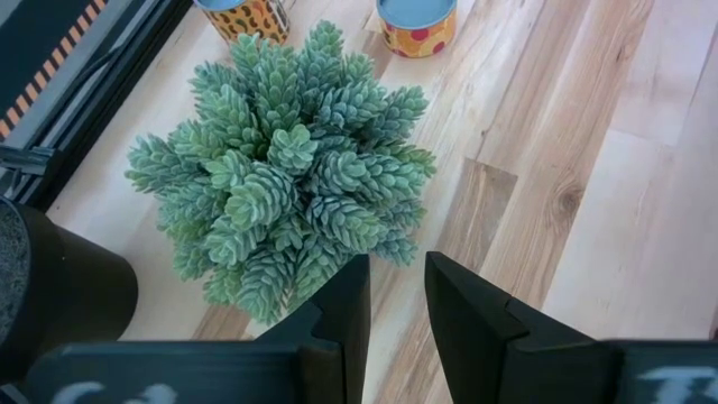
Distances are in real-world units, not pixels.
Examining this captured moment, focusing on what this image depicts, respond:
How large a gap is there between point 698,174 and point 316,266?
263 millimetres

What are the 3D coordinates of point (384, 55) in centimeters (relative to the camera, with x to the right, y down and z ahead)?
(1.9, -13.1, 31.5)

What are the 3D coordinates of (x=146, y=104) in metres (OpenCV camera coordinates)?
(-0.206, -0.097, 0.344)

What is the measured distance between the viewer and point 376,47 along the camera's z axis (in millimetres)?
319

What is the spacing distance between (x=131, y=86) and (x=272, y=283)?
0.311 m

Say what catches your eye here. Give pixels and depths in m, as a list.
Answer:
- small blue-green plant (285, 184): 0.147 m

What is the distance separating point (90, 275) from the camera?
0.237m

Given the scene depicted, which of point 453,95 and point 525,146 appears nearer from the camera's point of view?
point 525,146

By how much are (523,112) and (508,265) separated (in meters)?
0.118

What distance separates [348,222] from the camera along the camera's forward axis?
6.08 inches

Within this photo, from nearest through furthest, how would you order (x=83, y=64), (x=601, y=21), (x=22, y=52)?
(x=601, y=21) → (x=83, y=64) → (x=22, y=52)

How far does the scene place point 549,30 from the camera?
0.294m

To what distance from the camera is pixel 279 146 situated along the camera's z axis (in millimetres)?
147

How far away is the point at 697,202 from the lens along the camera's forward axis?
0.775 feet

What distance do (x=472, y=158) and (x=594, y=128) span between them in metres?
0.090

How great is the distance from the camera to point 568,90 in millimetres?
276

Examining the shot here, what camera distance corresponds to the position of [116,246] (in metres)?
0.302
